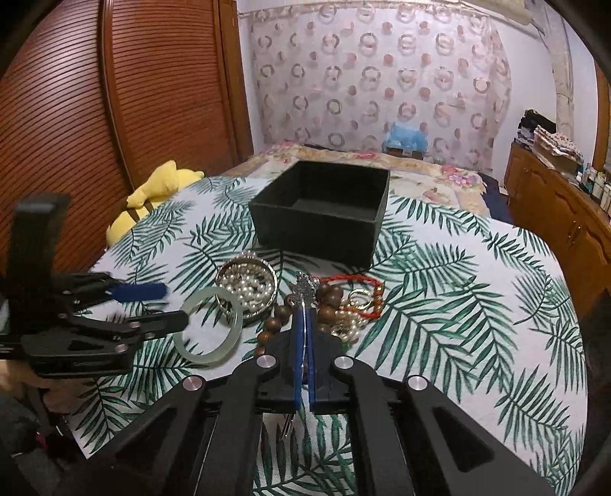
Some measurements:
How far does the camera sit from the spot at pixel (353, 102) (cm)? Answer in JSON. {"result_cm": 165}
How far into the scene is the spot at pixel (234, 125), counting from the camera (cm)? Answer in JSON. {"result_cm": 123}
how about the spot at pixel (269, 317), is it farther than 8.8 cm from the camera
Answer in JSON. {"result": true}
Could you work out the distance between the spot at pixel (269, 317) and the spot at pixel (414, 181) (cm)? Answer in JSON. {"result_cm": 109}
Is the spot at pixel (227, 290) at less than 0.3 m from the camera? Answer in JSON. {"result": true}
